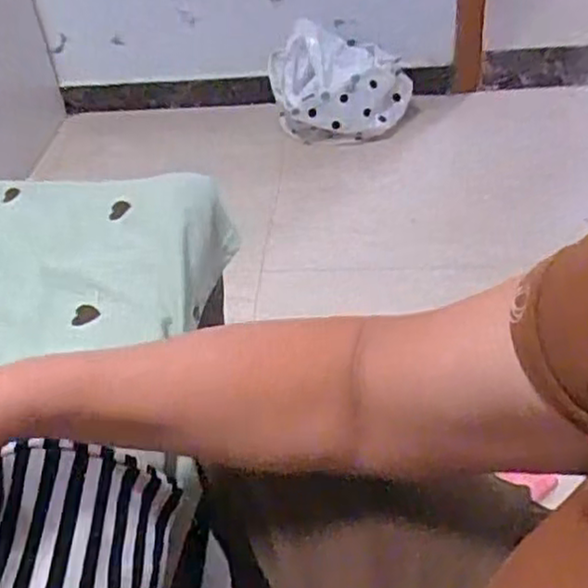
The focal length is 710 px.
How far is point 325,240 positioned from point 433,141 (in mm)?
520

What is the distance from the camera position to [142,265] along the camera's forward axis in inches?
25.21

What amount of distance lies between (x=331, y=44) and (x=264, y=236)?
62.9cm

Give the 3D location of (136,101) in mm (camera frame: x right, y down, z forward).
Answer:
(-451, -552, 2051)

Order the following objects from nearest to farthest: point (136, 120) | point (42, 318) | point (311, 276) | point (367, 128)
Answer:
point (42, 318)
point (311, 276)
point (367, 128)
point (136, 120)

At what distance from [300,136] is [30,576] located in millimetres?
1486

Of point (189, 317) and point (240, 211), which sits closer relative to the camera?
point (189, 317)

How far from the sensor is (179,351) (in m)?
0.40

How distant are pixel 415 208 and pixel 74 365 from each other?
4.119ft

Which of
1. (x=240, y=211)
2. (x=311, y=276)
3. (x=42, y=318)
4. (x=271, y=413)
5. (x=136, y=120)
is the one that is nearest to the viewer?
(x=271, y=413)

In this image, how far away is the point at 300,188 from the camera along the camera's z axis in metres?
1.64

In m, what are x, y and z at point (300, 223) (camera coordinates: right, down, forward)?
(0.015, -0.151, 1.534)

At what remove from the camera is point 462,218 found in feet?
5.07

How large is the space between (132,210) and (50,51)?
55.32 inches

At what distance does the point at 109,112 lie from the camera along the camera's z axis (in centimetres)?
204.5

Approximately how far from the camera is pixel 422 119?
73.45 inches

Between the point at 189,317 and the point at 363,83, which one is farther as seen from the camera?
the point at 363,83

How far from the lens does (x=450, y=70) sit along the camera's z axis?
197.5cm

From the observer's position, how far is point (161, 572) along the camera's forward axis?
479 mm

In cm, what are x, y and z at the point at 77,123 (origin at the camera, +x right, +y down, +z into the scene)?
(-62.7, -49.3, 206.8)

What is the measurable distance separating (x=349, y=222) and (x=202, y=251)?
2.787 feet

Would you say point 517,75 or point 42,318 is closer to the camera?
point 42,318

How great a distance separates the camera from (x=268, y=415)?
0.40m
